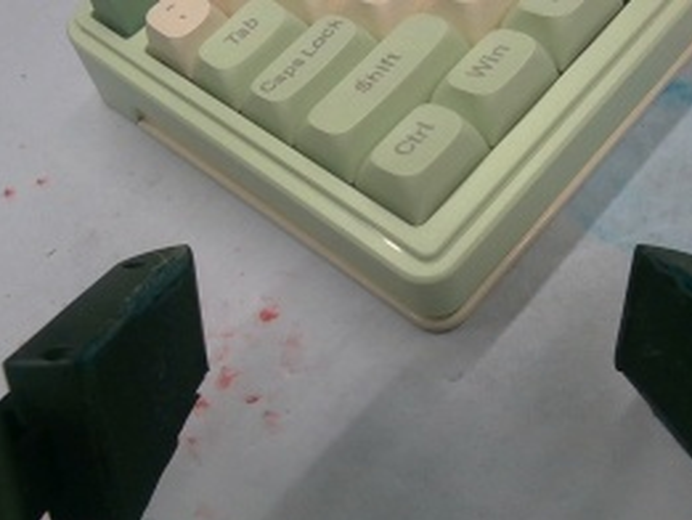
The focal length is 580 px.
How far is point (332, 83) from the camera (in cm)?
12.7
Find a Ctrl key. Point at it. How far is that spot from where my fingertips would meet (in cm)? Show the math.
Where the fingertips would meet: at (407, 294), depth ≈ 10.8 cm
Ctrl key: at (430, 152), depth ≈ 11.0 cm
Ahead = object depth − fingertip depth = 11.0 − 10.8 = 0.2 cm
Right of the fingertips ≈ 0.4 cm
Down from the fingertips ≈ -2.7 cm
Straight-line distance = √(ahead² + right² + down²) = √(0.2² + 0.4² + (-2.7)²) = 2.7 cm
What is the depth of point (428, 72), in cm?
12.1
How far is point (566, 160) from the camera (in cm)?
12.0
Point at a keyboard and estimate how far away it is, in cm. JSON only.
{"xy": [406, 123], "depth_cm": 11.5}
